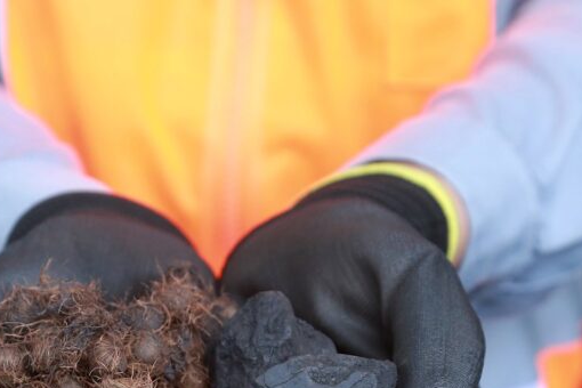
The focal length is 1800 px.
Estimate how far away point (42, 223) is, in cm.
72.4
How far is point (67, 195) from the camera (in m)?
0.736
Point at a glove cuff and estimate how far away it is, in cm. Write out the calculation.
Position in the image: (89, 208)
Opposite edges: (16, 221), (168, 219)
Size in the image = sqrt((168 - 16)^2 + (221 - 219)^2) = 152 px
True size: about 6.2 cm
Depth = focal length * true size / size in the image = 1800 * 6.2 / 152 = 73.4 cm
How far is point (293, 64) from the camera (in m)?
0.749
